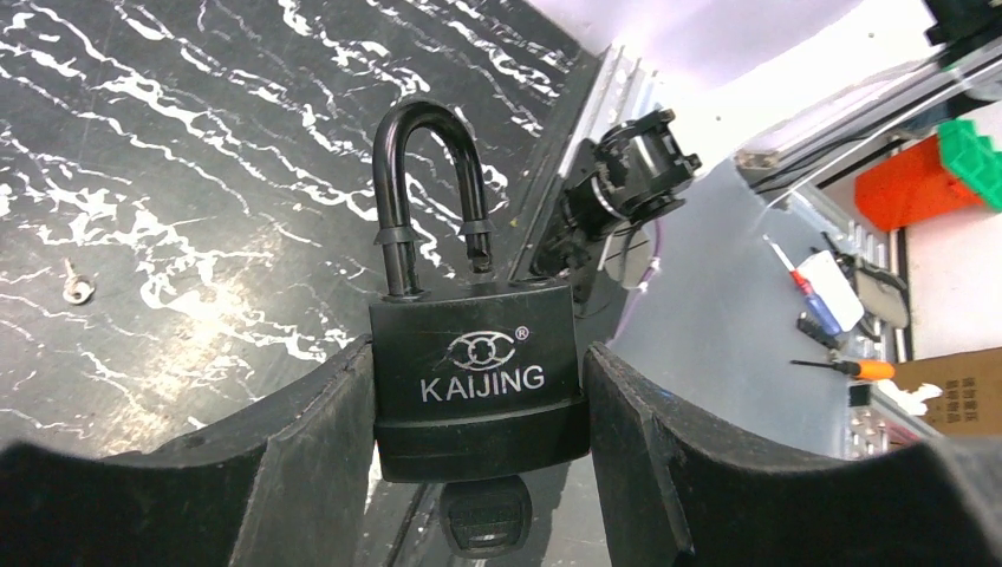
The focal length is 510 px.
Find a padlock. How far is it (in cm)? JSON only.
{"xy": [481, 406], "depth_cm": 12.5}
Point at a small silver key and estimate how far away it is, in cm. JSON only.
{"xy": [78, 288], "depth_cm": 33.8}
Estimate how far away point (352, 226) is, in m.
0.442
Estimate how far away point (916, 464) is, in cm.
3.5
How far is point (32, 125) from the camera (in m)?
0.356
